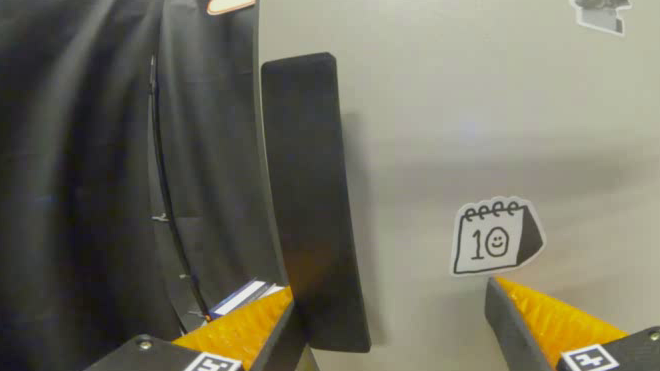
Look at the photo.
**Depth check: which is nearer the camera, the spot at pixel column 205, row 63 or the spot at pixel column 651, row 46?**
the spot at pixel column 651, row 46

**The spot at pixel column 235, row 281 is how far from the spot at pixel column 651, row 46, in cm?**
86.6cm

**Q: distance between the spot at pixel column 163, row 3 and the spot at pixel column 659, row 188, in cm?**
100.3cm

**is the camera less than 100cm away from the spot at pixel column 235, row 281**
yes

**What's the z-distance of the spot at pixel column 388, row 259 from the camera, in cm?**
14.1cm

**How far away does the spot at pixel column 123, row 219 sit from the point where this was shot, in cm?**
66.2cm

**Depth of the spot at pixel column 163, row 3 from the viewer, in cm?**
66.3cm

